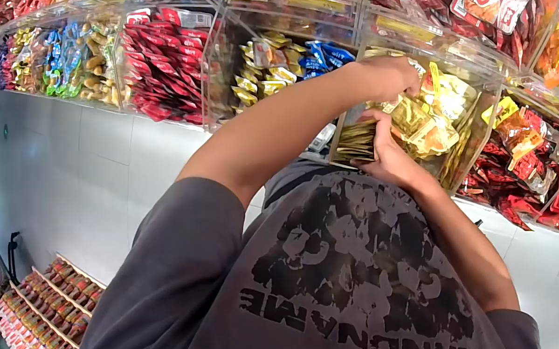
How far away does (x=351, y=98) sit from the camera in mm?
330

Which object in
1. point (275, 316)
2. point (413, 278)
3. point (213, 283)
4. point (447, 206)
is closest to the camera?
point (275, 316)

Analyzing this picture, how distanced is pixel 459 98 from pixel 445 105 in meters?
0.029

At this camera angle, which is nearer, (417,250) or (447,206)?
(417,250)

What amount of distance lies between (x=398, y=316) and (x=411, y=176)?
0.853ft

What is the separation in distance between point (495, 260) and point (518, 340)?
0.445ft

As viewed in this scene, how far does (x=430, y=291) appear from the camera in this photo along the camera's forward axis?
23.7 cm

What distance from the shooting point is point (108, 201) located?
4.824ft

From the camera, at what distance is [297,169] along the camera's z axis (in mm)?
522

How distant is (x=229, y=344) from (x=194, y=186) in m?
0.134

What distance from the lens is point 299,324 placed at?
17.6cm

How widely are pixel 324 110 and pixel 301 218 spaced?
12.3cm

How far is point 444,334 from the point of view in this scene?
179 millimetres

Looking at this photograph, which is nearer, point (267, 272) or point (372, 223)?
point (267, 272)

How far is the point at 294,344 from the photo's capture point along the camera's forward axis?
6.34 inches

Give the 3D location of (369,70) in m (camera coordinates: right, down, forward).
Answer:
(0.114, -0.140, 0.347)

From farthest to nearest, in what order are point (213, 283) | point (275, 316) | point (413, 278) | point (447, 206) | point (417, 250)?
point (447, 206)
point (417, 250)
point (413, 278)
point (213, 283)
point (275, 316)

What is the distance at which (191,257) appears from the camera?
7.98 inches

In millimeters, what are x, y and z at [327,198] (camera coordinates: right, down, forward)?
(60, 30, 353)

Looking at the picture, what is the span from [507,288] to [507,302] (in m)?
0.022

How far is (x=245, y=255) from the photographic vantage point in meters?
0.241

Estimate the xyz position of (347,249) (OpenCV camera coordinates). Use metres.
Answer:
(0.070, 0.079, 0.287)
